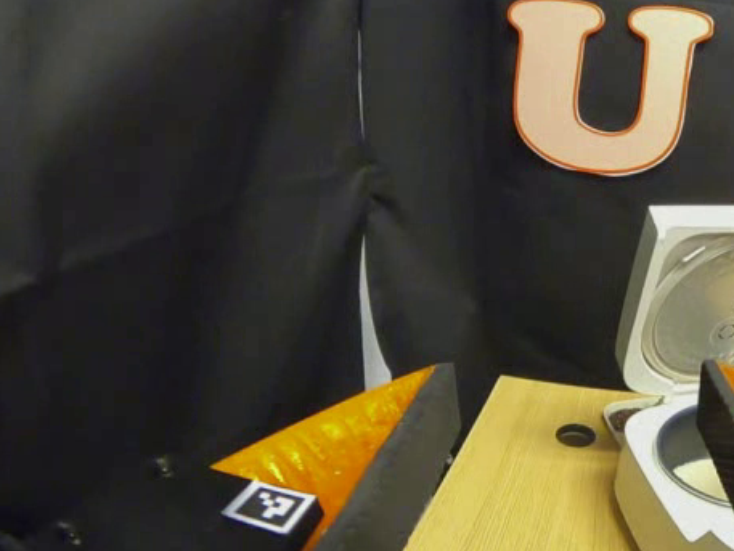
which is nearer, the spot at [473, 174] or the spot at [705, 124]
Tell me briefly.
the spot at [705, 124]
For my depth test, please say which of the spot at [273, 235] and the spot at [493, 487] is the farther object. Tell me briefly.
It's the spot at [273, 235].
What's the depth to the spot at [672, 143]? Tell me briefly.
Estimated at 25.5 inches.
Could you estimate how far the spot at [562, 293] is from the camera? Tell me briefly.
Roughly 33.9 inches from the viewpoint.
